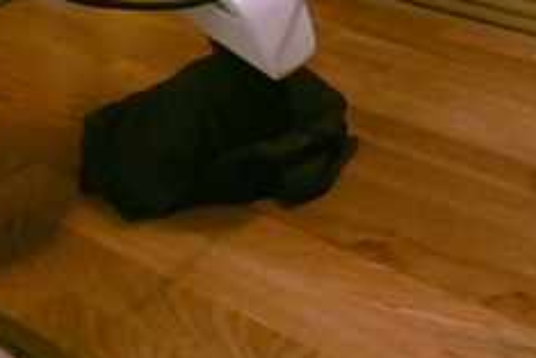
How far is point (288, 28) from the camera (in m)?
0.58
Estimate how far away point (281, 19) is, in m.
0.58
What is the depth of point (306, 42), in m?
0.59
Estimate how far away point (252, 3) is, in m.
0.57
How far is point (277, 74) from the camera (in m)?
0.59
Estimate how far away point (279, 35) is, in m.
0.58
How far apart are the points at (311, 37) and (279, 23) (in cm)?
2.6
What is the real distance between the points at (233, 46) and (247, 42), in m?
0.03
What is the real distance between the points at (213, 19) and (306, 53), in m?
0.09
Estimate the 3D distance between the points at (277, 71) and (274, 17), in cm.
3.7
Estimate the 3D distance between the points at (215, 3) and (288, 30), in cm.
7.4
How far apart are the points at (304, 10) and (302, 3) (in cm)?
0.5
